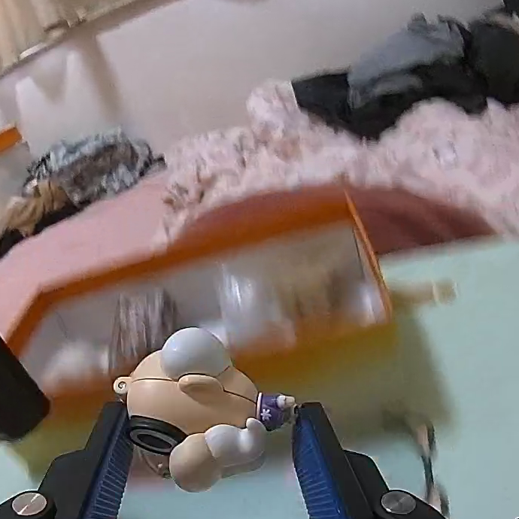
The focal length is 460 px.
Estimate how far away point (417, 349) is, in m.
0.242
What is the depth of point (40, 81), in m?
1.392
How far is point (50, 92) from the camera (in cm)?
141.1
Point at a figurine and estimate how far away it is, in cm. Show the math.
Location: (201, 420)
Edge pixels: (138, 365), (260, 462)
Apparent size = √((260 - 138)² + (462 - 365)²) = 156 px
Actual size ≈ 4.1 cm
Distance from the camera = focal length · actual size / apparent size = 460 · 4.1 / 156 = 12.1 cm
